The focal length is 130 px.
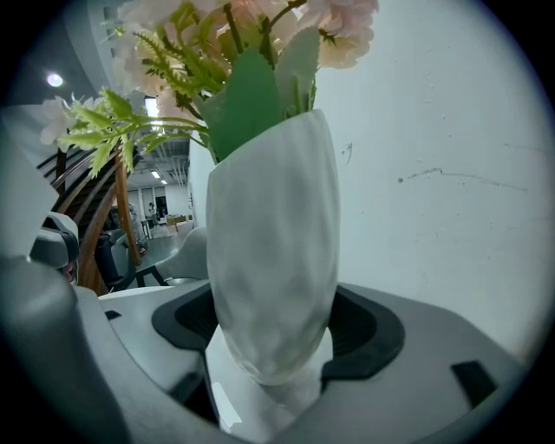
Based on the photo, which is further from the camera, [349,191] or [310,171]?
[349,191]

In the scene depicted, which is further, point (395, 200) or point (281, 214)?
point (395, 200)

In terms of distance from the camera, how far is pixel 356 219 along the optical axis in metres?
0.141

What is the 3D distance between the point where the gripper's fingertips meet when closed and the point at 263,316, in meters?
0.056

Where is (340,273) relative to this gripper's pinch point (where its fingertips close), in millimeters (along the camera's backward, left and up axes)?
(-60, -97, -22)

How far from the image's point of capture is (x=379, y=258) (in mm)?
123

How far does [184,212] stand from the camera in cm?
415.0

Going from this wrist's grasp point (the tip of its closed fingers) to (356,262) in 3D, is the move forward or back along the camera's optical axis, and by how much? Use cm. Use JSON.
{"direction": "forward", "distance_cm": 4.0}

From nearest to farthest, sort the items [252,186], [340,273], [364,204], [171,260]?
1. [252,186]
2. [364,204]
3. [340,273]
4. [171,260]

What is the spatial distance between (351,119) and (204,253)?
674 millimetres

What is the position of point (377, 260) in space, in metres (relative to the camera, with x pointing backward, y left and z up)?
(-0.125, -0.116, -0.046)

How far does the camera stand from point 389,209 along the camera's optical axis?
0.110 meters

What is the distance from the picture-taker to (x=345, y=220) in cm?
15.2

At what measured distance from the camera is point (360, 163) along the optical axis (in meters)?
0.126

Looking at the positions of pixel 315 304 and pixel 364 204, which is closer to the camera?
pixel 315 304

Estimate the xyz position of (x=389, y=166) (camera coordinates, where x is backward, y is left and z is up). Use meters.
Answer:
(-0.102, -0.114, 0.055)

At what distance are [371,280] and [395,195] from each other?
10.3 centimetres

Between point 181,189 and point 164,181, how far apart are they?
0.664 metres

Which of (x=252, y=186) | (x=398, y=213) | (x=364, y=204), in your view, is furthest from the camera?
(x=364, y=204)

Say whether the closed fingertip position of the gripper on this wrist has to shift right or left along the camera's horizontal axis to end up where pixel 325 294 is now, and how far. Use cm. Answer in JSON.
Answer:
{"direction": "right", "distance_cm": 3.1}

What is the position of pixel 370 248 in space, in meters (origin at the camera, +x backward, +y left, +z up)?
(-0.131, -0.109, -0.033)

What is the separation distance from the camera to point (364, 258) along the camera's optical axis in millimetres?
138

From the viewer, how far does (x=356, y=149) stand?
125mm

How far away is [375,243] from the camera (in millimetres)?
126

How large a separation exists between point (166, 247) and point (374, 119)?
13.907ft

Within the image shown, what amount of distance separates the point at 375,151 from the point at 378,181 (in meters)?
0.033

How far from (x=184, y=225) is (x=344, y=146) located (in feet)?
17.737
